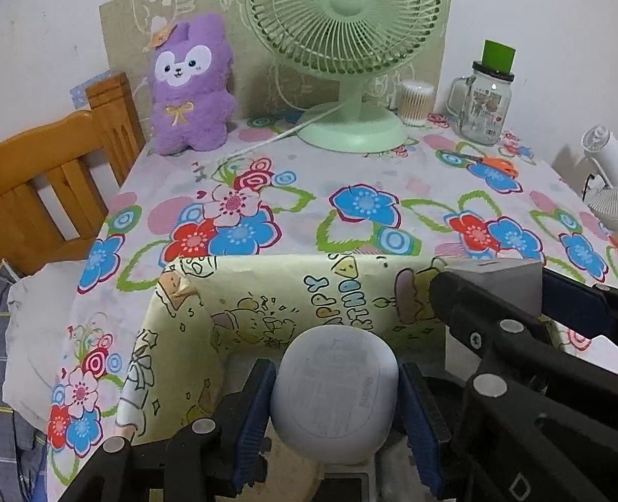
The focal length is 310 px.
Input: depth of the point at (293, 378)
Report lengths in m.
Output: Estimated at 0.102 metres.
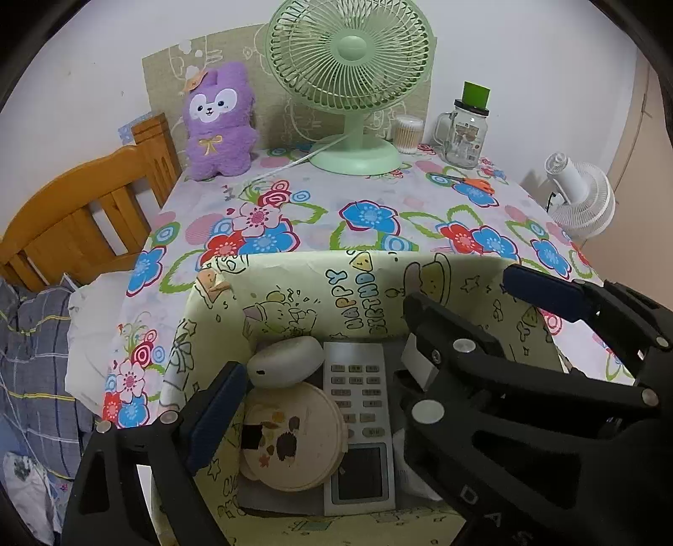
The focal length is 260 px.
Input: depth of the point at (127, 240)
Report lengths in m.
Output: Estimated at 0.493 metres.
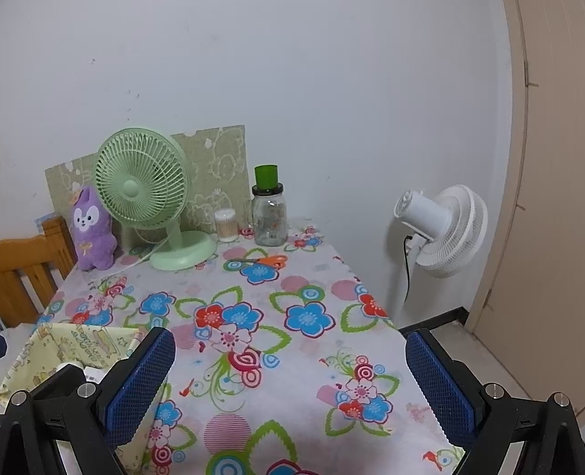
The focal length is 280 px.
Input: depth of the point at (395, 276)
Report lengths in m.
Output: Estimated at 1.015 metres.
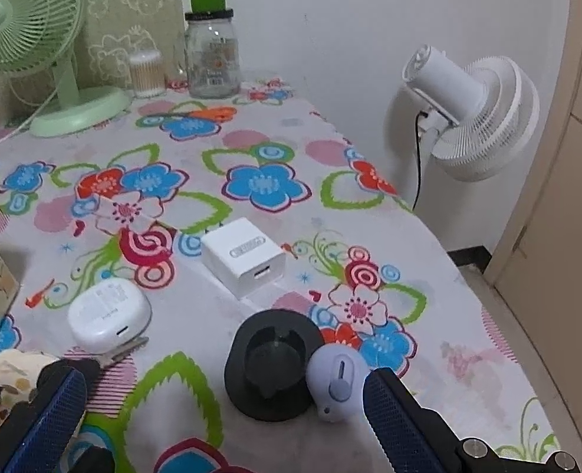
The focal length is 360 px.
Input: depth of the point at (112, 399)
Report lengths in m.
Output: Estimated at 0.167 metres.
